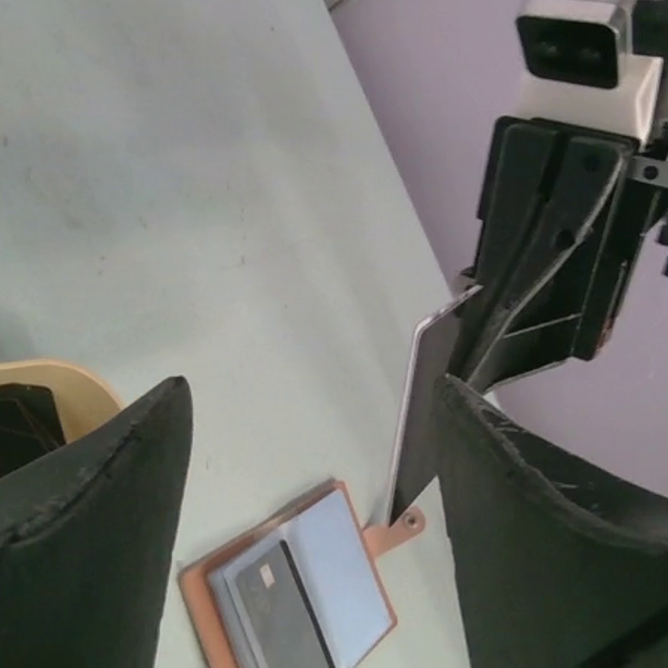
[INFO] the greyish credit card left or right of hand: Left.
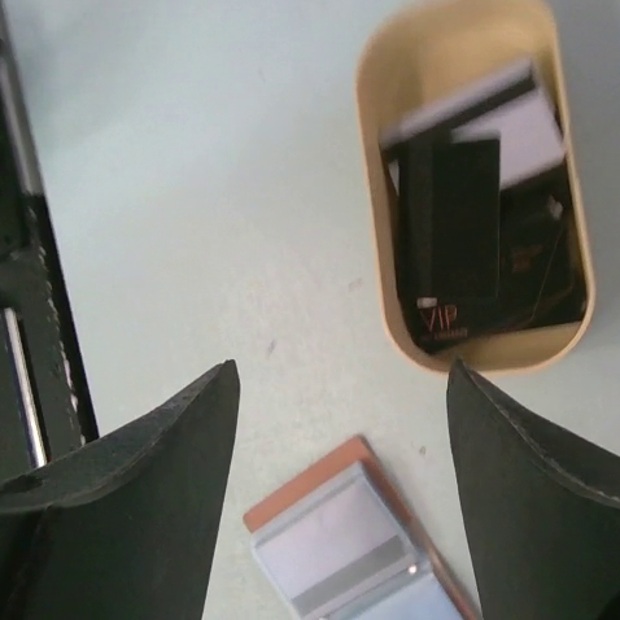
[INFO] the beige oval tray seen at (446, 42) left or right of hand: Right.
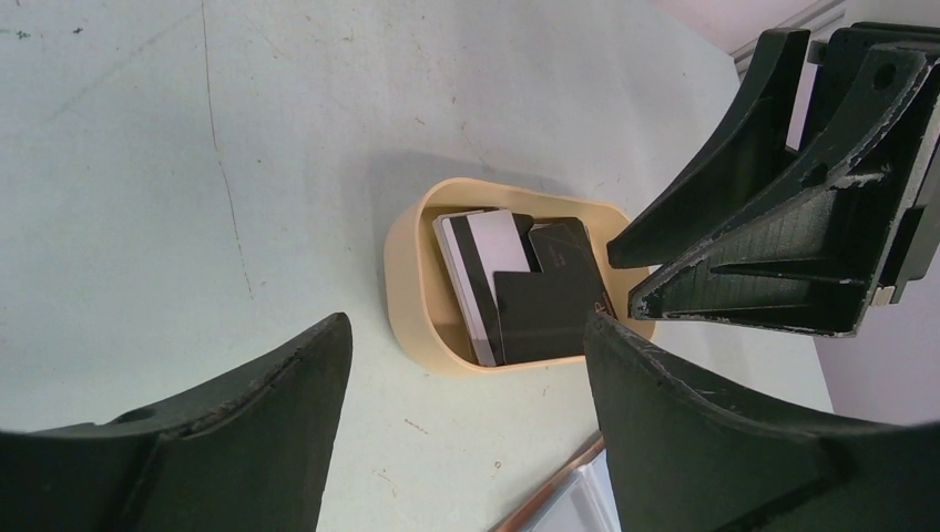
[INFO] the beige oval tray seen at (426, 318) left or right of hand: Left.
